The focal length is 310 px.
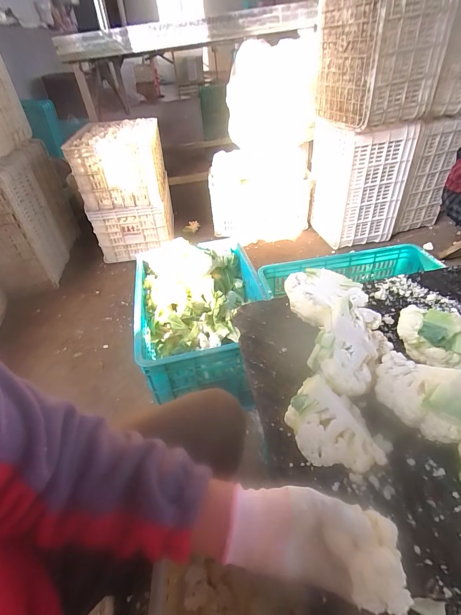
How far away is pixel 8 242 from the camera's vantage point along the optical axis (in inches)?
49.36

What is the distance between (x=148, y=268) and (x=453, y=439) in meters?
0.919

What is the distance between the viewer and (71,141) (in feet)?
4.355

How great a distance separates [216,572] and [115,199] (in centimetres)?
136.9

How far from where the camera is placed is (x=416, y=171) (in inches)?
55.13

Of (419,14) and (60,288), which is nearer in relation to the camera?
(419,14)

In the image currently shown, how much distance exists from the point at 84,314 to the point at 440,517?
1273mm

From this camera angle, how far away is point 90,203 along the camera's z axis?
4.580 ft

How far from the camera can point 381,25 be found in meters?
0.861

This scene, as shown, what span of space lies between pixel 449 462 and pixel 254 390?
280mm

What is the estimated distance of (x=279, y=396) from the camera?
0.510 m

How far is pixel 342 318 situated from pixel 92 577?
0.697 meters

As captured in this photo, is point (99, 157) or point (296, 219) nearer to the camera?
point (99, 157)

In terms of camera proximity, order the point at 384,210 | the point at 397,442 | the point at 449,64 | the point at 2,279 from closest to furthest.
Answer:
1. the point at 397,442
2. the point at 449,64
3. the point at 2,279
4. the point at 384,210

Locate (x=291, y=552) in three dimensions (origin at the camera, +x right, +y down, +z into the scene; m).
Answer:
(0.055, 0.221, 0.282)

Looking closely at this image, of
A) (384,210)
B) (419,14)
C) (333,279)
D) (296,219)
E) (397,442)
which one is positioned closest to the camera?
(397,442)

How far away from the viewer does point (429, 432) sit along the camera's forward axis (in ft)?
1.324

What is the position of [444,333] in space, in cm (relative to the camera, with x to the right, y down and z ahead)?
(31.0, 3.8, 45.3)

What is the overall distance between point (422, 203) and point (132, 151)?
4.540 ft

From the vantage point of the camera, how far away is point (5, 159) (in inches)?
48.30

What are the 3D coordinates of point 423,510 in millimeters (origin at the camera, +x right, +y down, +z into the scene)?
(232, 244, 374)

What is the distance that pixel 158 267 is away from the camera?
1.063m

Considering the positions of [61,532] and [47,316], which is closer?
[61,532]
